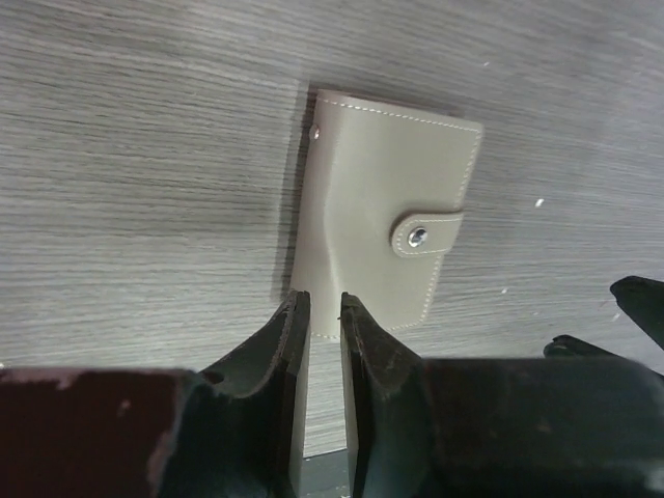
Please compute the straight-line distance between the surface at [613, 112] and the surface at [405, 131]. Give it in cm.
approx. 14.8cm

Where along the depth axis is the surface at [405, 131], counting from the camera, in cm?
approx. 16.2cm

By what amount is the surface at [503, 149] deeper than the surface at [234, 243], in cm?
approx. 3.4cm

